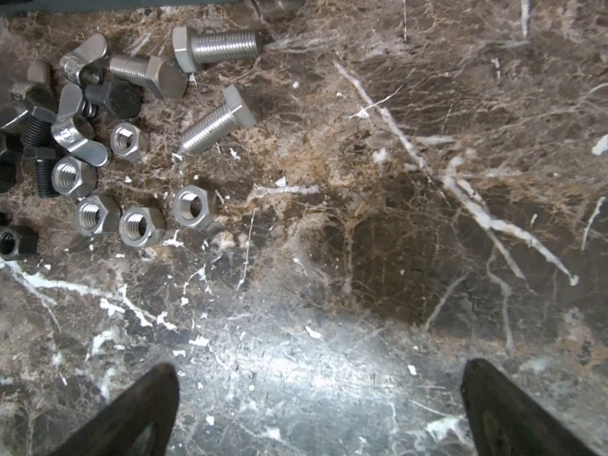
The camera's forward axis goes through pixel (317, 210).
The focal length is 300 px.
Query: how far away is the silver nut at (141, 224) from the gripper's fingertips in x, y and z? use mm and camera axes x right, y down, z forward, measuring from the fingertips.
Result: (-122, -41, 107)
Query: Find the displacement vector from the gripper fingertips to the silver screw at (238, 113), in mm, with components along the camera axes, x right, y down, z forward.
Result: (-47, -101, 75)
